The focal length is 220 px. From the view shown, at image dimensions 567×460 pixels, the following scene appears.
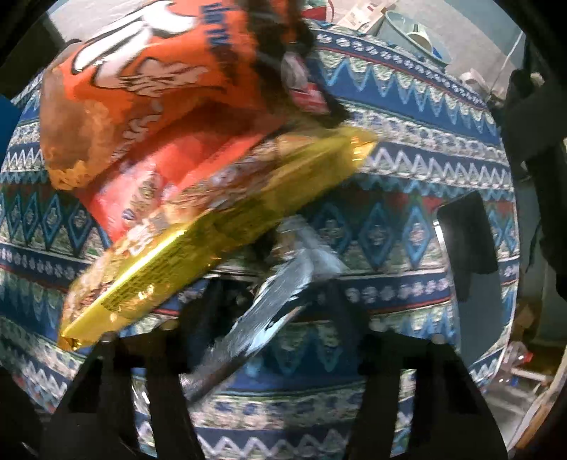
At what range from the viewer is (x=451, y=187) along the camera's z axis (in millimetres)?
144

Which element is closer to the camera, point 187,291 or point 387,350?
point 387,350

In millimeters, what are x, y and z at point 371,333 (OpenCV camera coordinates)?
(38, 41, 72)

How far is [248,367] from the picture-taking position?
112 mm

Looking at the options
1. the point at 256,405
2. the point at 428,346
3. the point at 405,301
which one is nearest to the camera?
the point at 428,346

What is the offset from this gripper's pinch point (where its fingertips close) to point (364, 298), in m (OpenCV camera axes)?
(0.058, 0.009, 0.001)

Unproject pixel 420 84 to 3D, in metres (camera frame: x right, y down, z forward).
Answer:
(0.142, -0.141, 0.142)

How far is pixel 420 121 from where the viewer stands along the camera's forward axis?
14.9 cm

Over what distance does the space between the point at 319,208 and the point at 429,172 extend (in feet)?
0.352

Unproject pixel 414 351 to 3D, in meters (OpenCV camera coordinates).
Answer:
(0.053, 0.046, 0.061)

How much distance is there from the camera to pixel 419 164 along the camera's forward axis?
14.5 centimetres

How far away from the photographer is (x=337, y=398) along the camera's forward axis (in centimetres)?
10.9

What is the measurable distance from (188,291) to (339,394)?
0.120 m

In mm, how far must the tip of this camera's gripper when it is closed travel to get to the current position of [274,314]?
38

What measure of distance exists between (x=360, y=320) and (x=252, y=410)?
0.095 m

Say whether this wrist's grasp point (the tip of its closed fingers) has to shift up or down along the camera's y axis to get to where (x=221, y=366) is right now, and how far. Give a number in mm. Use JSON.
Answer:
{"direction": "down", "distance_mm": 23}

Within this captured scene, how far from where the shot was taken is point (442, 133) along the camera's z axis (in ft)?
0.487

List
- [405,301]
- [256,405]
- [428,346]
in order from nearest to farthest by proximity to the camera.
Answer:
[428,346]
[256,405]
[405,301]

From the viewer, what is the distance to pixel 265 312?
0.299 ft

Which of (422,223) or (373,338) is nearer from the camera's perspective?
(373,338)

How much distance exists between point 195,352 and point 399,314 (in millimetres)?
133

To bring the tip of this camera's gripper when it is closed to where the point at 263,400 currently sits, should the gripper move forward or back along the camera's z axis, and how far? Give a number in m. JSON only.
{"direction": "back", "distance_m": 0.023}

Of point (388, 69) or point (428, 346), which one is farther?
point (388, 69)

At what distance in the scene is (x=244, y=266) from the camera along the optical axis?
115 mm

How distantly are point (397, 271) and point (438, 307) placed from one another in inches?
2.22

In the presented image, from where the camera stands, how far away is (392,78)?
140 mm

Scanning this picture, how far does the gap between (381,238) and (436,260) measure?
0.188 feet
